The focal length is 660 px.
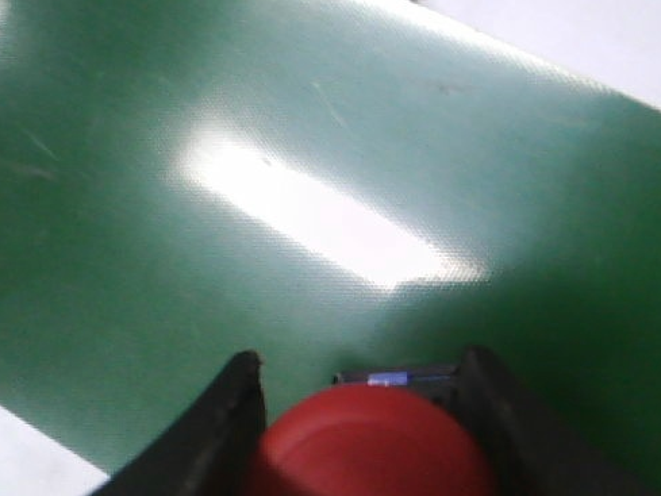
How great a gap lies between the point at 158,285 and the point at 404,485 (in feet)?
0.368

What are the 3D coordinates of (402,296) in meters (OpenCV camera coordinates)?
(0.018, 0.012, 0.170)

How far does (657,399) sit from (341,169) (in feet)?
0.312

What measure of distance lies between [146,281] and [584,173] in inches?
4.66

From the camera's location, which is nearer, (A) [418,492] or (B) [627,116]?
(A) [418,492]

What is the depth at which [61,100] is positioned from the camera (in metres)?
0.195

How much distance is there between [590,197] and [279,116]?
83mm

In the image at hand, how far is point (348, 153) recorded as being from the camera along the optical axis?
0.576ft

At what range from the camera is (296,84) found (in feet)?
0.590

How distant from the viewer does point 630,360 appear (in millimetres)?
158

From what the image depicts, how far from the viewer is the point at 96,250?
0.188 meters

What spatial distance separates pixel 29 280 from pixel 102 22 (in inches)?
3.00

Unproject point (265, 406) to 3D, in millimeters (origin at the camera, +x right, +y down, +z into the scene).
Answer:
(-10, 24, 101)

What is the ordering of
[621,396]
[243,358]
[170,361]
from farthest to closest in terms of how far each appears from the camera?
[170,361] → [621,396] → [243,358]

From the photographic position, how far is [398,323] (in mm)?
170

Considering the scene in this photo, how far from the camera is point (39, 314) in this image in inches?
7.48

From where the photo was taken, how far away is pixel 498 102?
6.63 inches

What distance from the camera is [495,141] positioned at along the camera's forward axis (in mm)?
168

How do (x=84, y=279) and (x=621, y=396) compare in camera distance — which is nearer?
(x=621, y=396)

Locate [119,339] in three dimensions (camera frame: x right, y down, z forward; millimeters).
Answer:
(-57, 25, 185)

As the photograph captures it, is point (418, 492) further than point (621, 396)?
No

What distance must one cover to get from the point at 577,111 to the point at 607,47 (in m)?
0.087

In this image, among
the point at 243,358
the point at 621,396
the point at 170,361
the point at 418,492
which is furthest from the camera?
the point at 170,361
